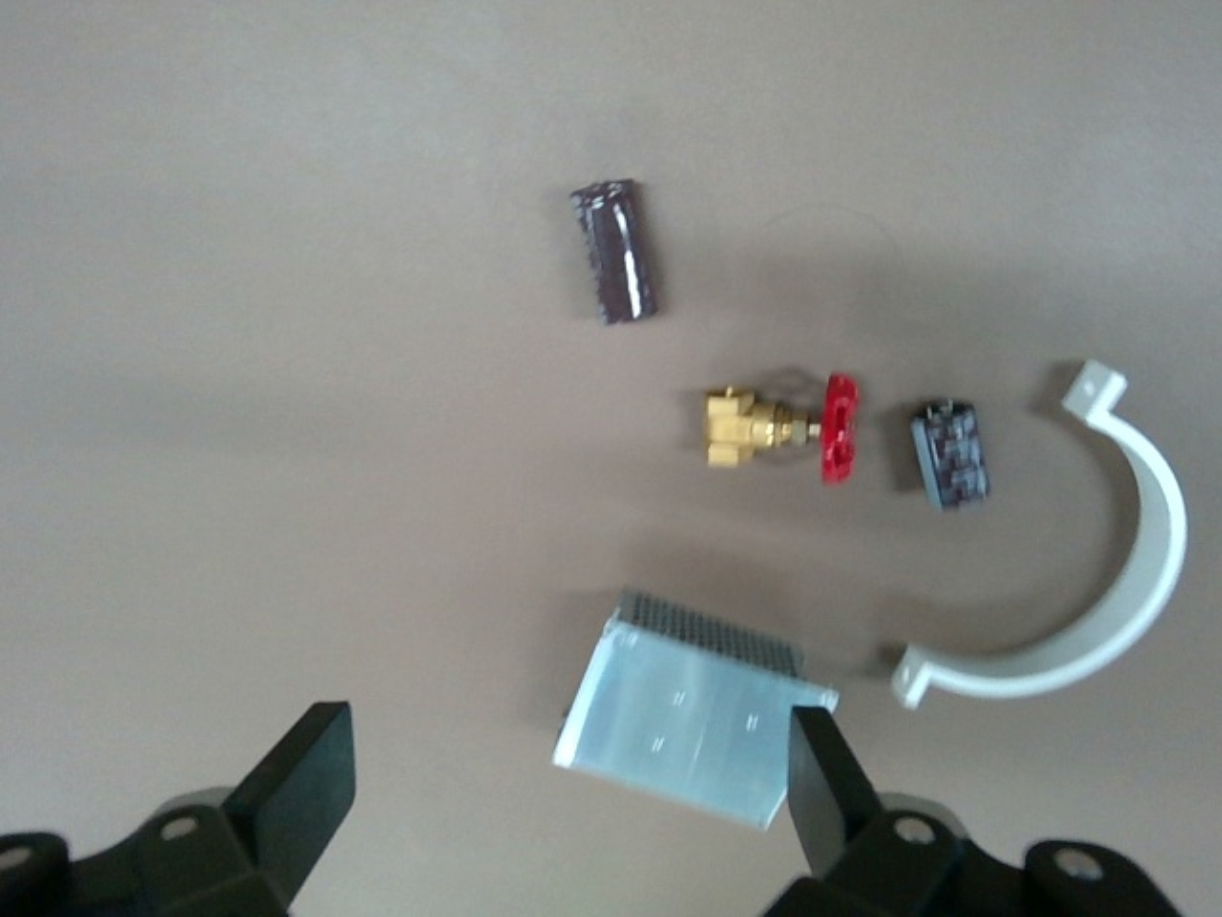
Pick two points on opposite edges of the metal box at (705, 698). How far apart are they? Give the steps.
Physical size ≈ 10.4 cm
Endpoints: (671, 797), (731, 623)
Apparent size = sqrt((731 - 671)^2 + (797 - 623)^2) = 184 px
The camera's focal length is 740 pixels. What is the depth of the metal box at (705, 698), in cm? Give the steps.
Distance from the camera = focal length * physical size / apparent size = 740 * 10.4 / 184 = 41.8 cm
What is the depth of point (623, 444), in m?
0.390
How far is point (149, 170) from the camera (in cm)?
35.9
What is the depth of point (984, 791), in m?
0.448
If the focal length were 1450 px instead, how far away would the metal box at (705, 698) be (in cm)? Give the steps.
Distance from the camera = focal length * physical size / apparent size = 1450 * 10.4 / 184 = 82.0 cm
